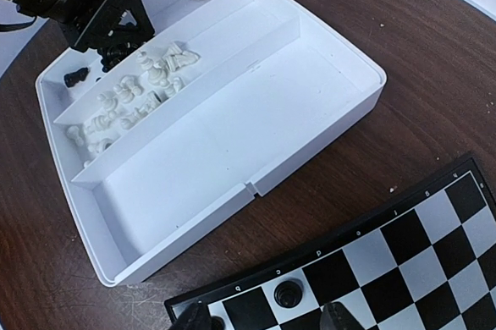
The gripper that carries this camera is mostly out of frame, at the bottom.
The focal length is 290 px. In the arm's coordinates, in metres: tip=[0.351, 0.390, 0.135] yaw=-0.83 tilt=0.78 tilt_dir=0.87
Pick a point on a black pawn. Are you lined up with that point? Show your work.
Black pawn: pixel (287, 294)
Going straight down, the gripper lands at: (285, 292)
Gap right in the picture ≈ 0.002 m
Gap up in the picture ≈ -0.001 m
Picture right, in the arm's axes = (cos(yaw), sin(yaw)) = (cos(-0.83), sin(-0.83)) = (0.675, -0.738)
Picture up, in the arm's axes = (-sin(yaw), cos(yaw)) = (0.738, 0.675)
Move = gap right × picture right + gap up × picture up = 0.002 × (0.675, -0.738) + (-0.001) × (0.738, 0.675) = (0.001, -0.002) m
Target = tip + move = (0.351, 0.390) + (0.001, -0.002) = (0.352, 0.388) m
Length of the move = √(0.001² + (-0.002)²) = 0.002 m
Lined up (within 0.02 m)? 0.002 < 0.02, so yes
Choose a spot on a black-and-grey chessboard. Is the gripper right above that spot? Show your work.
Black-and-grey chessboard: pixel (427, 272)
Going straight down, the gripper lands at: (285, 292)
Gap right in the picture ≈ 0.106 m
Gap up in the picture ≈ 0.005 m
Picture right, in the arm's axes = (cos(yaw), sin(yaw)) = (cos(-0.83), sin(-0.83)) = (0.675, -0.738)
Picture up, in the arm's axes = (-sin(yaw), cos(yaw)) = (0.738, 0.675)
Move = gap right × picture right + gap up × picture up = 0.106 × (0.675, -0.738) + 0.005 × (0.738, 0.675) = (0.075, -0.075) m
Target = tip + move = (0.351, 0.390) + (0.075, -0.075) = (0.426, 0.315) m
Length of the move = √(0.075² + (-0.075)²) = 0.106 m
Lined up (within 0.02 m)? 0.106 ≥ 0.02, so no
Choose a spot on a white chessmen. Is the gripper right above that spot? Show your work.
White chessmen: pixel (73, 132)
Going straight down, the gripper lands at: (285, 292)
Gap right in the picture ≈ -0.215 m
Gap up in the picture ≈ 0.145 m
Picture right, in the arm's axes = (cos(yaw), sin(yaw)) = (cos(-0.83), sin(-0.83)) = (0.675, -0.738)
Picture up, in the arm's axes = (-sin(yaw), cos(yaw)) = (0.738, 0.675)
Move = gap right × picture right + gap up × picture up = -0.215 × (0.675, -0.738) + 0.145 × (0.738, 0.675) = (-0.038, 0.257) m
Target = tip + move = (0.351, 0.390) + (-0.038, 0.257) = (0.313, 0.647) m
Length of the move = √((-0.038)² + 0.257²) = 0.260 m
Lined up (within 0.02 m)? 0.260 ≥ 0.02, so no
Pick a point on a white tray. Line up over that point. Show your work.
White tray: pixel (278, 84)
Going straight down, the gripper lands at: (285, 292)
Gap right in the picture ≈ 0.000 m
Gap up in the picture ≈ 0.176 m
Picture right, in the arm's axes = (cos(yaw), sin(yaw)) = (cos(-0.83), sin(-0.83)) = (0.675, -0.738)
Picture up, in the arm's axes = (-sin(yaw), cos(yaw)) = (0.738, 0.675)
Move = gap right × picture right + gap up × picture up = 0.000 × (0.675, -0.738) + 0.176 × (0.738, 0.675) = (0.130, 0.119) m
Target = tip + move = (0.351, 0.390) + (0.130, 0.119) = (0.481, 0.509) m
Length of the move = √(0.130² + 0.119²) = 0.176 m
Already lined up (within 0.02 m)? 0.176 ≥ 0.02, so no
